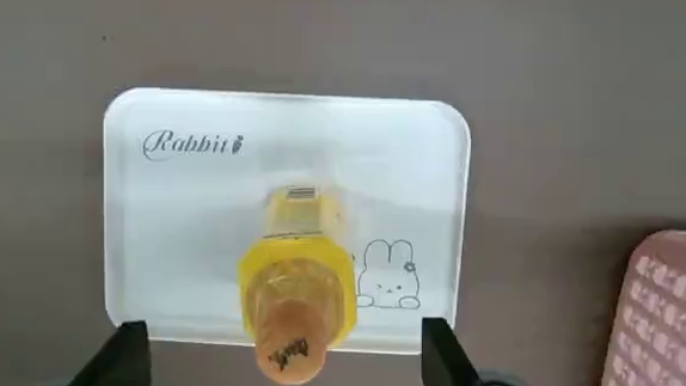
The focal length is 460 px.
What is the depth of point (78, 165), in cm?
40.3
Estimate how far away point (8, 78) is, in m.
0.396
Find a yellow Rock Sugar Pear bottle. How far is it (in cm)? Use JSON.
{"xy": [292, 283], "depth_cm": 21.3}
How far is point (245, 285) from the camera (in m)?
0.233
